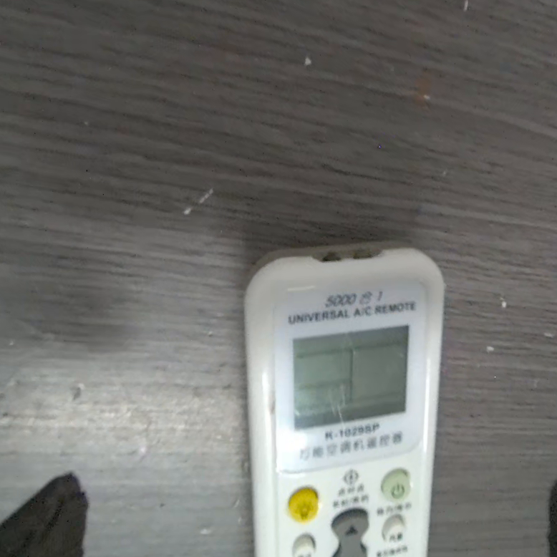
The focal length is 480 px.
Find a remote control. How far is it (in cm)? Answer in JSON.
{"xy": [342, 468], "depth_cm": 12.5}
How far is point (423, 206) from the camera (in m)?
0.137
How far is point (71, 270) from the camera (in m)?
0.117
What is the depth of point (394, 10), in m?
0.121
